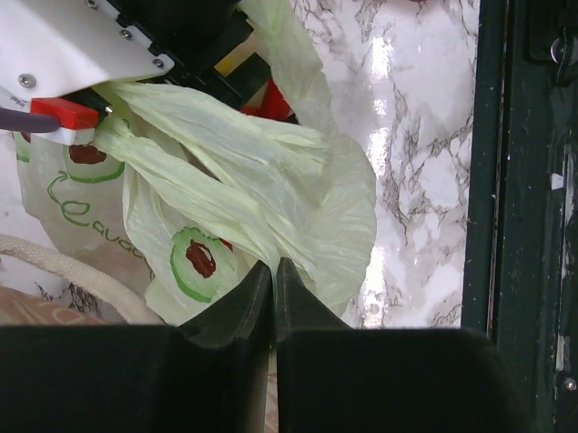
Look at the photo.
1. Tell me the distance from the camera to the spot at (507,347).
357mm.
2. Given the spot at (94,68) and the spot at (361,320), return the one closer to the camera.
The spot at (94,68).
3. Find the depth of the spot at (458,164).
354mm.
